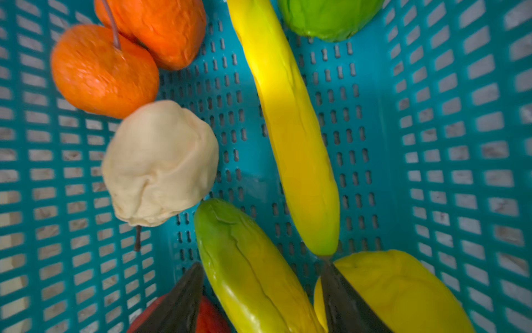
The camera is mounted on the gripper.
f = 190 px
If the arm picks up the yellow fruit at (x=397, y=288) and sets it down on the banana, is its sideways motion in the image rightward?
No.
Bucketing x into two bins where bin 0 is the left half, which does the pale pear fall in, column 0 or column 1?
Column 0.
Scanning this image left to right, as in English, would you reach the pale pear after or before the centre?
Before.
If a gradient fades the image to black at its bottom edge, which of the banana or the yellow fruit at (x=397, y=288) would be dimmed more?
The yellow fruit.
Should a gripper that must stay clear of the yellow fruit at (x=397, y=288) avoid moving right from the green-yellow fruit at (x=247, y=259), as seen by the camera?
Yes.
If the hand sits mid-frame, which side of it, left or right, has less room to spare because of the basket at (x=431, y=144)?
Right.
